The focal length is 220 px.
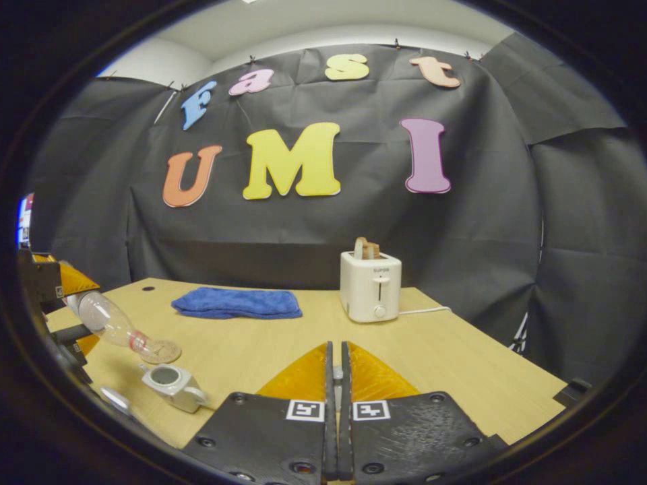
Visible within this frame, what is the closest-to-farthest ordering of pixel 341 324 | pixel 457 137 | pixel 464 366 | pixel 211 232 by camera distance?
pixel 464 366 → pixel 341 324 → pixel 457 137 → pixel 211 232

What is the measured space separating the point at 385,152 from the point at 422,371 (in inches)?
26.53

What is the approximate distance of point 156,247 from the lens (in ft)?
2.521

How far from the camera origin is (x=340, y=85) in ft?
2.198

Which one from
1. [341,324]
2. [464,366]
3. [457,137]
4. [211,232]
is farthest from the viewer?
[211,232]

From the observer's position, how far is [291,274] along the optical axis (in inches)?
28.17

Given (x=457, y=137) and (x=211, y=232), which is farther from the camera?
(x=211, y=232)

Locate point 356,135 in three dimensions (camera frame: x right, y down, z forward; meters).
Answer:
(0.108, -0.416, 0.654)

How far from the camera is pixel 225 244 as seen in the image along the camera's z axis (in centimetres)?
72.7

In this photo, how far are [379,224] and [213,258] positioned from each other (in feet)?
1.982

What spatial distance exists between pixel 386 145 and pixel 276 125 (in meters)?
0.428

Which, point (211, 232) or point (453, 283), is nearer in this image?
point (453, 283)

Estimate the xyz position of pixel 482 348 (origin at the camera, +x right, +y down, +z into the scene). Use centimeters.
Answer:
(29.0, 22.4, 27.5)

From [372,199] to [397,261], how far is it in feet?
0.913

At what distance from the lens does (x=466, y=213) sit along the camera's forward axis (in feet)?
1.814

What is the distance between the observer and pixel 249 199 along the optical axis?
73.1 centimetres

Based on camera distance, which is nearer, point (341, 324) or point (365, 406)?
point (365, 406)

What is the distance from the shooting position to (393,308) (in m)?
0.456

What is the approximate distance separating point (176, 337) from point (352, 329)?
0.397 metres

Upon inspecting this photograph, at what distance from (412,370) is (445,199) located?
1.791 feet

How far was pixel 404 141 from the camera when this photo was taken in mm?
595

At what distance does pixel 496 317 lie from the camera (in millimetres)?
506

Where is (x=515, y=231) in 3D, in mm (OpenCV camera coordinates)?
(601, -45, 481)
